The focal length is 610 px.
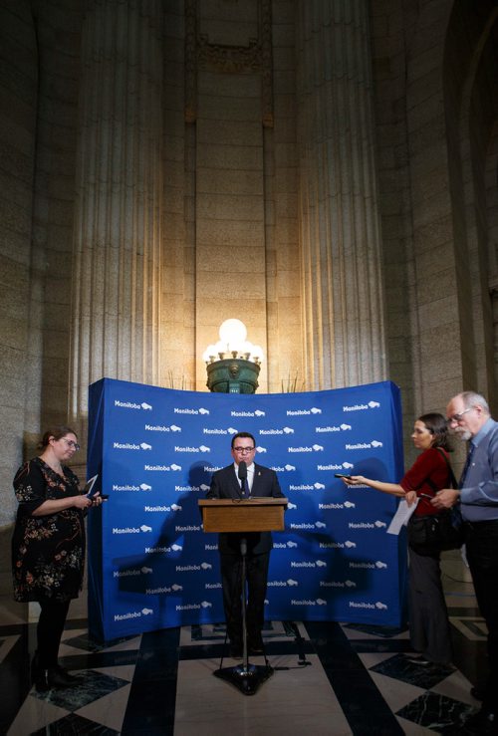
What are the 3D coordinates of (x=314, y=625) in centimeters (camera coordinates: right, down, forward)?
(57, 225, 530)

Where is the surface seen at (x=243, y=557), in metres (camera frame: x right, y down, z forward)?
(-0.04, 1.24, 3.98)

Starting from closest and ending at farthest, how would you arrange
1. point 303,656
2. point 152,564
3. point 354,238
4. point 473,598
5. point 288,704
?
1. point 288,704
2. point 303,656
3. point 152,564
4. point 473,598
5. point 354,238

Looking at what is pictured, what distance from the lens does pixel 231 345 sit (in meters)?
8.31

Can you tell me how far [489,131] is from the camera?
1127 cm

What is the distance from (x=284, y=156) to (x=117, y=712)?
8.77 metres

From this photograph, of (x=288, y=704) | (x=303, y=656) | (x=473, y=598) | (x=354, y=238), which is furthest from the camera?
(x=354, y=238)

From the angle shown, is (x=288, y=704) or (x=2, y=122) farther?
(x=2, y=122)

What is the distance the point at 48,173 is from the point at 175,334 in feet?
10.3

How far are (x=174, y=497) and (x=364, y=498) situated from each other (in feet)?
5.65

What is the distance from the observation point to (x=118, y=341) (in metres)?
7.89

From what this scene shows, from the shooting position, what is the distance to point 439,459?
412 centimetres

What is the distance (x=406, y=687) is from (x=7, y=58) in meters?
9.50

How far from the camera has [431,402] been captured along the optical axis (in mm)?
8805

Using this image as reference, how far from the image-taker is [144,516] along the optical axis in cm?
533

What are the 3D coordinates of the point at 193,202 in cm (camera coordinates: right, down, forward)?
(-90, -268, 985)

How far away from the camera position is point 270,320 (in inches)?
376

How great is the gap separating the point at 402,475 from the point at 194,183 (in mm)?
6338

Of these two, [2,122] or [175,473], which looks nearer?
[175,473]

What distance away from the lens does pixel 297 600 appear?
5547 millimetres

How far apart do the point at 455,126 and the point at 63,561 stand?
9.33m

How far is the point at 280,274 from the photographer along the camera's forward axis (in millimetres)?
9711

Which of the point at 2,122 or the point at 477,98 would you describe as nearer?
the point at 2,122
